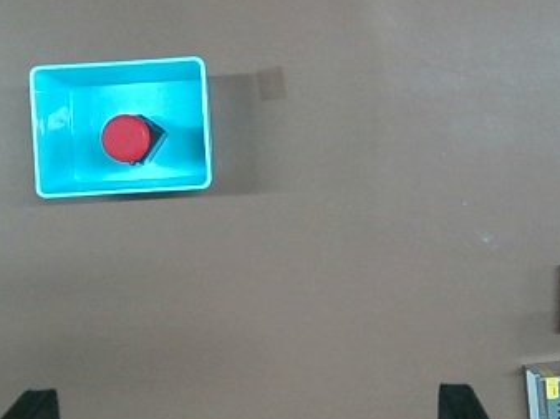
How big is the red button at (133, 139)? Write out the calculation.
True size ≈ 3.9 cm
Edge pixels: (104, 132), (150, 144)
Apparent size = sqrt((150 - 104)^2 + (144 - 132)^2) = 48 px
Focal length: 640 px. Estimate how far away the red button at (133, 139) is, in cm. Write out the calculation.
Depth = focal length * true size / apparent size = 640 * 3.9 / 48 = 52.0 cm
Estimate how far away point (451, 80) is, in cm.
59.5
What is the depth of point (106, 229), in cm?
59.7
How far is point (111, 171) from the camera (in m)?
0.60
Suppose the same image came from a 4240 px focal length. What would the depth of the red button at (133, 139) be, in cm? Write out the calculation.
Depth = focal length * true size / apparent size = 4240 * 3.9 / 48 = 344.5 cm
